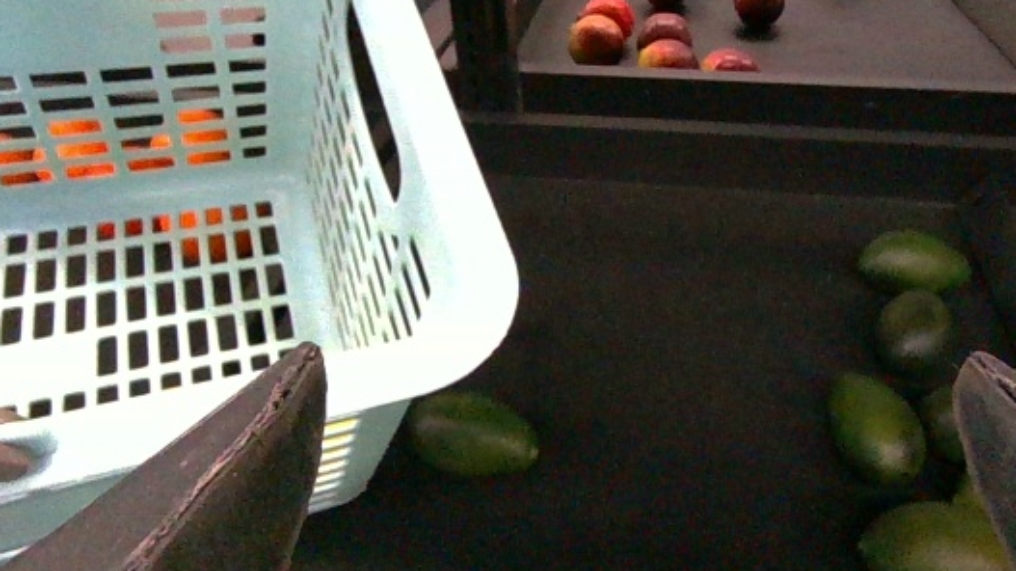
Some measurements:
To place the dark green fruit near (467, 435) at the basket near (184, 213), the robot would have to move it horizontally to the left in the image.
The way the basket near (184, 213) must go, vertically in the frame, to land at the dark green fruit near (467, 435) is down.
